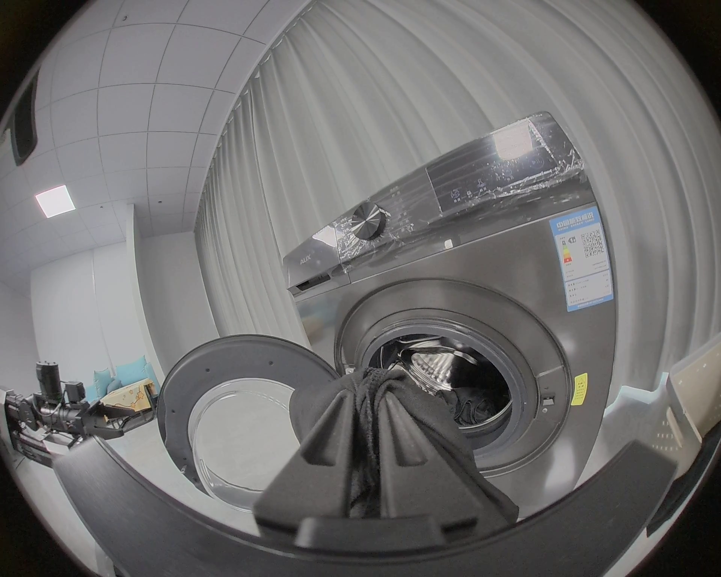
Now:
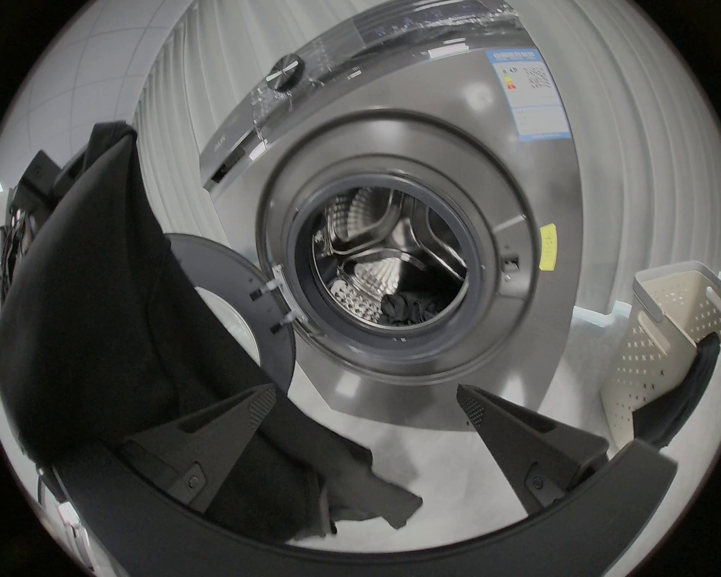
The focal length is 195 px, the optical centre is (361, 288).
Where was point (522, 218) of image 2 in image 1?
[560, 367]
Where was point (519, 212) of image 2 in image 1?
[559, 363]
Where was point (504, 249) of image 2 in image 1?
[544, 389]
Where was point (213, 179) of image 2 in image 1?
[297, 287]
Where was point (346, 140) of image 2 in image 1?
[420, 295]
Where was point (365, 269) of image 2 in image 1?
[422, 358]
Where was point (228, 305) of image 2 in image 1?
hidden
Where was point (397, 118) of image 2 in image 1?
[465, 286]
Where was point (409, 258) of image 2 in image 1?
[462, 354]
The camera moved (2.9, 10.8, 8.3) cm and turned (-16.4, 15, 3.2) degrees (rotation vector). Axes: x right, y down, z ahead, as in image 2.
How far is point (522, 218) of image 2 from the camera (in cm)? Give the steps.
Match in image 1: (560, 367)
Lens distortion: too large to triangulate
Depth ≈ 17.3 cm
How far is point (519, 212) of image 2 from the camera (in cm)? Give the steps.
Match in image 1: (559, 363)
Lens distortion: too large to triangulate
Depth ≈ 17.1 cm
